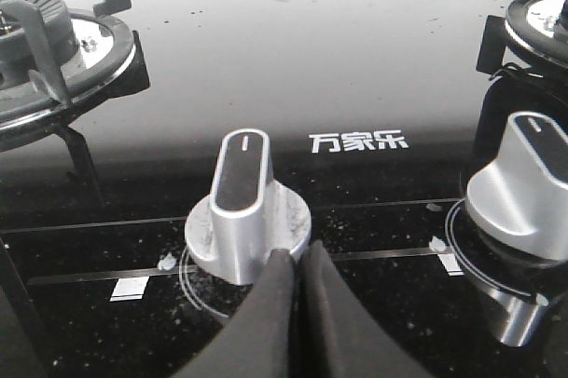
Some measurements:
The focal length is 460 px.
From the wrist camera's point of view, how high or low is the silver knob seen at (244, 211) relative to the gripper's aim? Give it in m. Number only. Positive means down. -0.011
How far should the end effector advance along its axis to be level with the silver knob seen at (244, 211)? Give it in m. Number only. 0.016
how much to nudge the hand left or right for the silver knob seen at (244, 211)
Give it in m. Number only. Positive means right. -0.014
